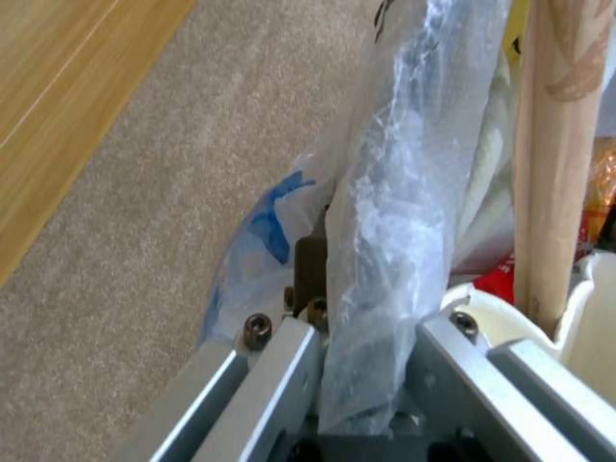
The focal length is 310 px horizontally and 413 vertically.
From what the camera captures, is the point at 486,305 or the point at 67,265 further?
the point at 67,265

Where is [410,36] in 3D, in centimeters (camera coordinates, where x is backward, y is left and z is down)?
(-9.0, -3.0, -4.3)

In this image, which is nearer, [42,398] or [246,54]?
[42,398]

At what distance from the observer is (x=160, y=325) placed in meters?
0.343

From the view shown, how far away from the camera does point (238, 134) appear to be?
423mm

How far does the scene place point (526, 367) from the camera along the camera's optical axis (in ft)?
0.261

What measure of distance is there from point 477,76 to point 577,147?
0.131 feet

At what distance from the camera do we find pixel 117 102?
1.333 feet

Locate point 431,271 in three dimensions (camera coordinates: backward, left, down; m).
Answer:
(-0.093, -0.037, 0.008)

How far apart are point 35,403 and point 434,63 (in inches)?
16.32

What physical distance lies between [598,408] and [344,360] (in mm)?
58

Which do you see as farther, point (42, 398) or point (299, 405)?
point (42, 398)

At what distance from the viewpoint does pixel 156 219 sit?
0.377m

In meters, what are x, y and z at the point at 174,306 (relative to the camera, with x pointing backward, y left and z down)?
(-0.350, 0.149, 0.061)

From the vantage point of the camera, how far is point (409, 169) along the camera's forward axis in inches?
3.62

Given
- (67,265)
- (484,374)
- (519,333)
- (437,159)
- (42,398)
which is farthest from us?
(67,265)

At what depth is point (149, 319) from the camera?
343 millimetres

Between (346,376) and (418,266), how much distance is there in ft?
0.103

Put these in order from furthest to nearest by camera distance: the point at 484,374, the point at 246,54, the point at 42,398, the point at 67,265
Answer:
the point at 246,54 → the point at 67,265 → the point at 42,398 → the point at 484,374

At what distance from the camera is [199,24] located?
473mm

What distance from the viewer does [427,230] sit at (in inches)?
3.68

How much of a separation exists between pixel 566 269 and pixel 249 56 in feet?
1.454

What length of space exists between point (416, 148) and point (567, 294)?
9.4cm
